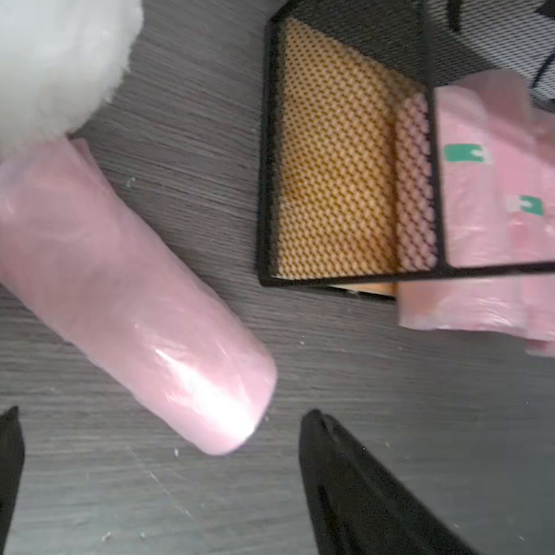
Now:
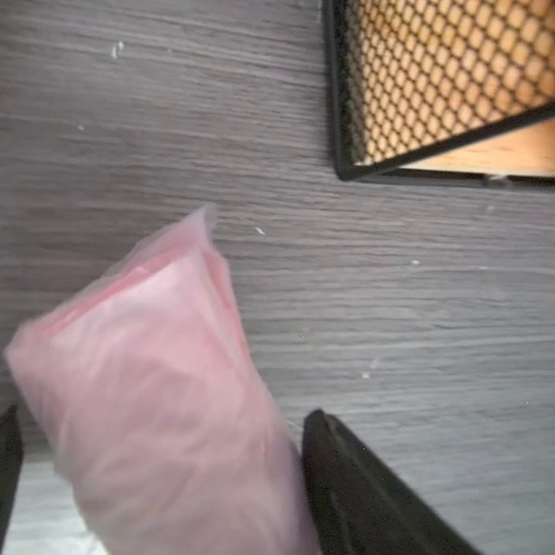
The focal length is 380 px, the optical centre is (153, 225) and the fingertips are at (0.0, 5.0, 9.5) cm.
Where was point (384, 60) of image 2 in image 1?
[292, 216]
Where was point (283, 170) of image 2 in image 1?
[227, 273]
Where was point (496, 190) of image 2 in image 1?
[352, 299]
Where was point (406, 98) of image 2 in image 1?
[300, 246]
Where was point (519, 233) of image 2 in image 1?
[364, 328]
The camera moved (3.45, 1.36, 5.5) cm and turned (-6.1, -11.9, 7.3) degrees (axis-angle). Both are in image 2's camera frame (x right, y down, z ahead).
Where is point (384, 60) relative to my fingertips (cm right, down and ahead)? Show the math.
Match in image 1: (292, 216)
Lens distortion: small, but non-square pixels can throw off triangulation
Estimated depth ≈ 12.1 cm
Right of the camera ≈ 7.3 cm
Down from the camera ≈ -4.9 cm
Offset = (right, down, depth) − fingertips = (7.3, -4.9, 12.1) − (0.0, 5.0, 9.5) = (7.3, -9.9, 2.6) cm
Between the fingers? no
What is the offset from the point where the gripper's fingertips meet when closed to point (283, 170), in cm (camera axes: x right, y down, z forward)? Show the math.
Match in image 1: (227, 273)
Lens distortion: small, but non-square pixels can throw off triangulation
Estimated depth ≈ 13.3 cm
Right of the camera = (x − centre x) × depth ÷ focal length = (283 − 153) × 13.3 ÷ 380 = 4.5 cm
Down from the camera = (y − centre y) × depth ÷ focal length = (170 − 225) × 13.3 ÷ 380 = -1.9 cm
Offset = (right, down, depth) − fingertips = (4.5, -1.9, 13.3) − (0.0, 5.0, 9.5) = (4.5, -6.9, 3.8) cm
Between the fingers? no
